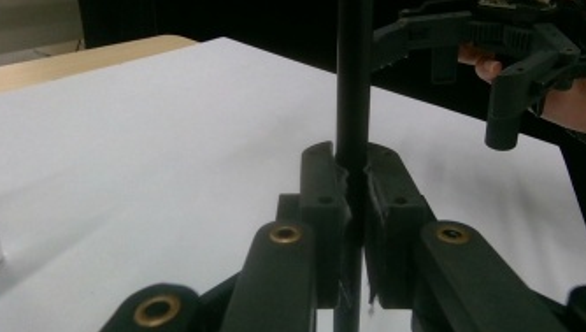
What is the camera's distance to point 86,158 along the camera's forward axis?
281 mm

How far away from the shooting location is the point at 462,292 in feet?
0.175

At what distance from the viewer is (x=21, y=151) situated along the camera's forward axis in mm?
275

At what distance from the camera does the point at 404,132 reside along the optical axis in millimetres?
414

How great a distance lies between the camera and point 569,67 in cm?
17.8

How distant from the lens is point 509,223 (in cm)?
30.3

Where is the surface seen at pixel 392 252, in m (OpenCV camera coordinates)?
(0.019, 0.017, 0.074)

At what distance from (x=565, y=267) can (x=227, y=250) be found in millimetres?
244

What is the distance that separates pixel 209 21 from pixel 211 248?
4.178ft

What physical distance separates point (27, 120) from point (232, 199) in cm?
18.3

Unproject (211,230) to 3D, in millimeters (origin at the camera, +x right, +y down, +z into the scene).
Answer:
(-51, 40, 243)

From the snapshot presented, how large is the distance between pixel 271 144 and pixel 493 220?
199 millimetres

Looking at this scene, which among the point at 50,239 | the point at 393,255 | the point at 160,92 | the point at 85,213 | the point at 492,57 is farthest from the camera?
the point at 160,92

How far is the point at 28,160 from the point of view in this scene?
268 millimetres

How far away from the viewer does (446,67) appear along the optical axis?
0.890ft

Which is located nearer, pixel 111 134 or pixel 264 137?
pixel 111 134

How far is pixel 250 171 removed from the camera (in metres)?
0.305

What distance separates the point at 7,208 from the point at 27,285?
0.207 feet

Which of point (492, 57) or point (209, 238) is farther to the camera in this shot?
point (492, 57)

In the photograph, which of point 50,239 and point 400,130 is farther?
point 400,130

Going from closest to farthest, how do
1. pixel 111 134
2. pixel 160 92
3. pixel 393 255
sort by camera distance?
pixel 393 255 < pixel 111 134 < pixel 160 92

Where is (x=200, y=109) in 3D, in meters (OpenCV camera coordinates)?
(-0.090, -0.056, 0.379)

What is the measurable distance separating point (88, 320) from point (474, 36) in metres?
0.271
